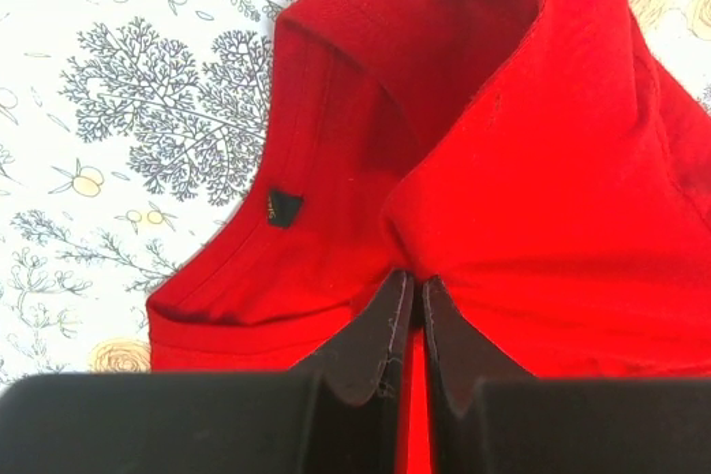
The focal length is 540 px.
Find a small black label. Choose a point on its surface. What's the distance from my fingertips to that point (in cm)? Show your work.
Where the fingertips would meet: pixel (414, 283), depth ≈ 14.9 cm
Small black label: pixel (283, 206), depth ≈ 24.1 cm
Ahead = object depth - fingertip depth = 24.1 - 14.9 = 9.2 cm
Right of the fingertips ≈ -6.0 cm
Down from the fingertips ≈ -2.3 cm
Straight-line distance = sqrt(ahead^2 + right^2 + down^2) = sqrt(9.2^2 + (-6.0)^2 + (-2.3)^2) = 11.2 cm
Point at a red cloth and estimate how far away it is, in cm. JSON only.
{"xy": [598, 227], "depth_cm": 22.9}
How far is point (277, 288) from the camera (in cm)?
25.7
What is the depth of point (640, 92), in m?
0.22
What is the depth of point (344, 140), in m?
0.23
